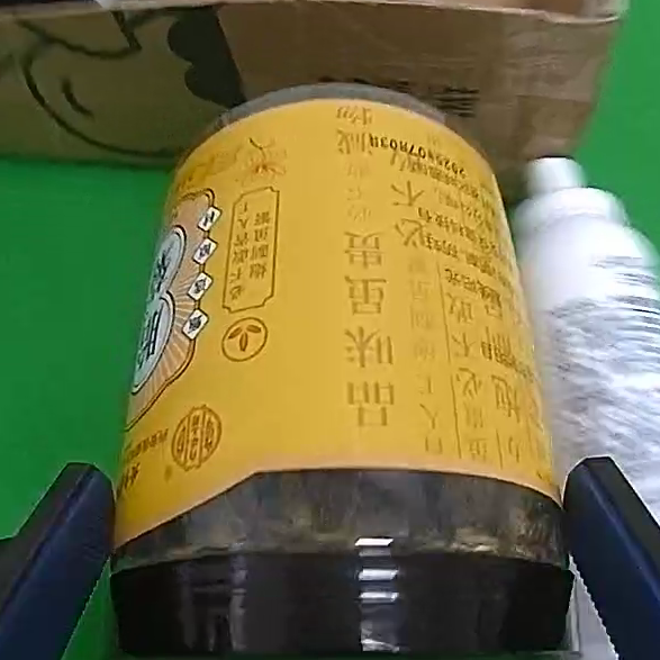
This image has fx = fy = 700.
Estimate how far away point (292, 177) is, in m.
0.13
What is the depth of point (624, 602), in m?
0.08
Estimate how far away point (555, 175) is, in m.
0.22
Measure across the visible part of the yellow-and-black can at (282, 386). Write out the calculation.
Actual span ≈ 7.4 cm
Edges: (132, 386), (538, 386)
Span in the image = 538 - 132 = 406 px
